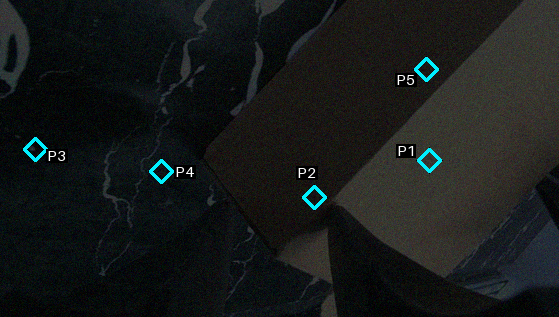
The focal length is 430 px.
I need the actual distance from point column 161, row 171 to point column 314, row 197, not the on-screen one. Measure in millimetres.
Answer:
around 66 millimeters
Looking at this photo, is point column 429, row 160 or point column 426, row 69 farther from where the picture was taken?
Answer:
point column 429, row 160
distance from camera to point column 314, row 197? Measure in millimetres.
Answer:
around 149 millimeters
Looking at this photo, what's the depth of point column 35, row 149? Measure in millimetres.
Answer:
around 139 millimeters
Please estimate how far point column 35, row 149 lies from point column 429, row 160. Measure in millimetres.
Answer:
around 143 millimeters
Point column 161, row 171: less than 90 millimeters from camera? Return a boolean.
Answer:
false
